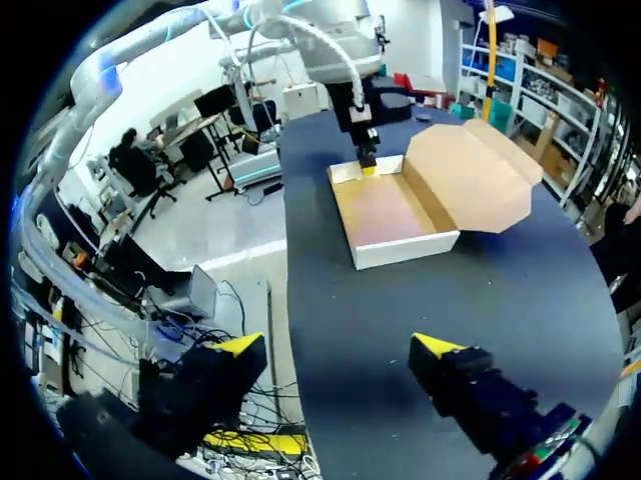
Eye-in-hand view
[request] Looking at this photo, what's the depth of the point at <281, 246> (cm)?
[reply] From the lens, the point at <281, 246> is about 130 centimetres away.
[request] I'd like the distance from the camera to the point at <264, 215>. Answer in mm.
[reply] The estimated depth of the point at <264, 215> from the camera is 1512 millimetres.
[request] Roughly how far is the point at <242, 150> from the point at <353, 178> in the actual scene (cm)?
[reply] A straight line from the point at <242, 150> to the point at <353, 178> would be 165 centimetres long.
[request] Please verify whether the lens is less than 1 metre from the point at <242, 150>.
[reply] No
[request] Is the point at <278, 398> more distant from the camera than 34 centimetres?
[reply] Yes
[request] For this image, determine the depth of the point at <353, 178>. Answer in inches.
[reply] Measured from the camera, the point at <353, 178> is 15 inches away.
